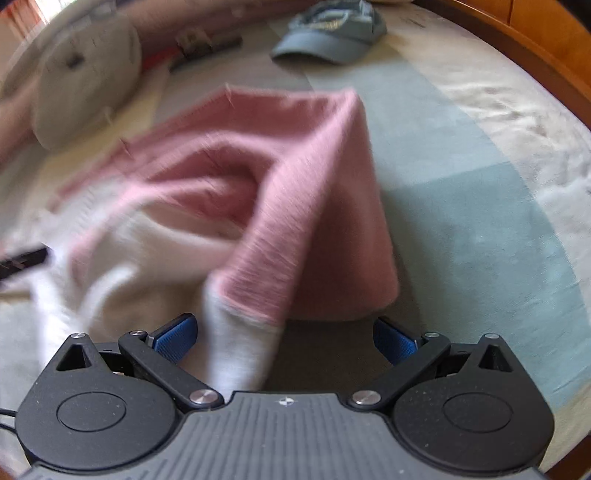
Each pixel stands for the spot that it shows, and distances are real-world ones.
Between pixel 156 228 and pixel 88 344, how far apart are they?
0.258ft

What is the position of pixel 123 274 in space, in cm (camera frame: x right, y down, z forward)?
(-9.0, 1.1, 13.2)

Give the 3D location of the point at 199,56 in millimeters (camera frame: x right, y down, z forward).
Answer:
(-174, -392, 424)

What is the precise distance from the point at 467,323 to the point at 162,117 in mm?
438

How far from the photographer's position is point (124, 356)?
0.255 feet

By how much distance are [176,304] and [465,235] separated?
0.214 metres

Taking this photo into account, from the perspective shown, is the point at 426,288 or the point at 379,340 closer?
the point at 379,340

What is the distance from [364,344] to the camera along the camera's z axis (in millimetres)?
170

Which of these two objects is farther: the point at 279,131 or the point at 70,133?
the point at 70,133

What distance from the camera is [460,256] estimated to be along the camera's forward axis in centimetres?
18.1

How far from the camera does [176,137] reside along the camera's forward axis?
0.975ft

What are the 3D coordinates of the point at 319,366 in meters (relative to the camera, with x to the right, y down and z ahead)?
(0.022, 0.074, 0.169)

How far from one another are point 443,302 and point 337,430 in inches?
6.26

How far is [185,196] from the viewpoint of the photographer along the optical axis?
0.463 feet

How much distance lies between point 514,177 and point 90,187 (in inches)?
20.07

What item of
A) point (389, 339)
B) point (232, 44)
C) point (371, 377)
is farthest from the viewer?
point (232, 44)

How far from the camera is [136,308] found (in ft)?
0.422

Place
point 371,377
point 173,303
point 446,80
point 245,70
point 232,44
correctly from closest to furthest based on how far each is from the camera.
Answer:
point 173,303
point 371,377
point 446,80
point 245,70
point 232,44

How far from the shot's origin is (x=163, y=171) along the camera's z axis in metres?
0.184

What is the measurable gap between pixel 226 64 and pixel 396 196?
0.389m

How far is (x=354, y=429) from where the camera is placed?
0.047 meters

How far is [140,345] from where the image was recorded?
0.079m

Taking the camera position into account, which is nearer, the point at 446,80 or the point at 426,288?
the point at 426,288
